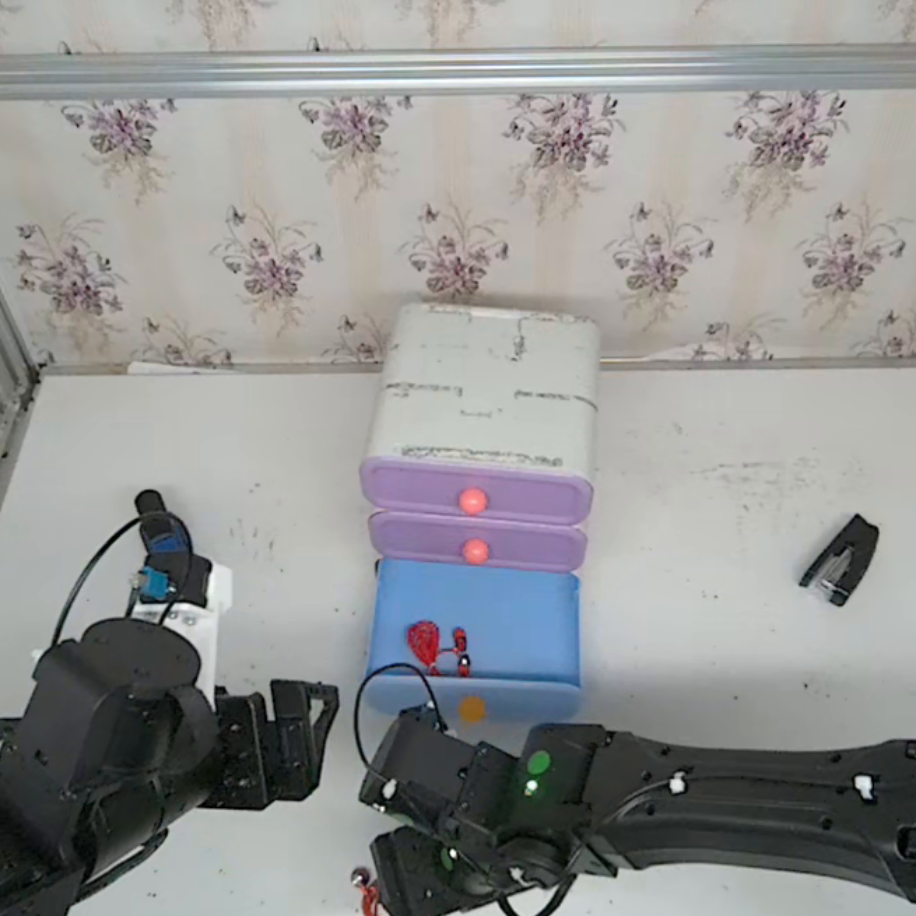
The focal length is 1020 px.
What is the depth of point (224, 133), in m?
1.037
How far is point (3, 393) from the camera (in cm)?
124.5
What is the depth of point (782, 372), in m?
1.249
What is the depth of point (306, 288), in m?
1.190
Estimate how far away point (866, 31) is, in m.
0.973
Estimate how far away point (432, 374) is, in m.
0.919
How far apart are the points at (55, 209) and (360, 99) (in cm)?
35.5
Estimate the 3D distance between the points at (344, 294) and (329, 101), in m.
0.238
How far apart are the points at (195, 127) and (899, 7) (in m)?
0.690
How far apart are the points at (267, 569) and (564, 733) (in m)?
0.526
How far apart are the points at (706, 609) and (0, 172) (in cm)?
85.2
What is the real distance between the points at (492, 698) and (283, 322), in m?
0.544
